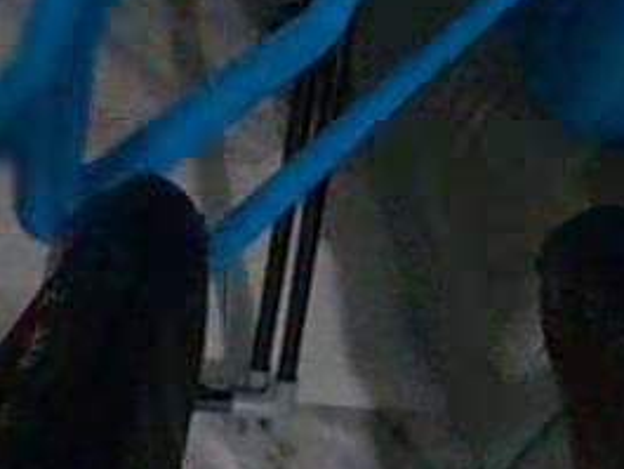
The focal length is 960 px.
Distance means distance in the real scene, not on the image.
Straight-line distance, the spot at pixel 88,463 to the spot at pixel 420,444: 31.1 in.
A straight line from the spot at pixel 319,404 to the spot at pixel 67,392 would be 30.7 in long.
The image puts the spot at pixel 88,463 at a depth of 2.5 in.
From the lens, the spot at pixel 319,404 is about 32.8 in away.
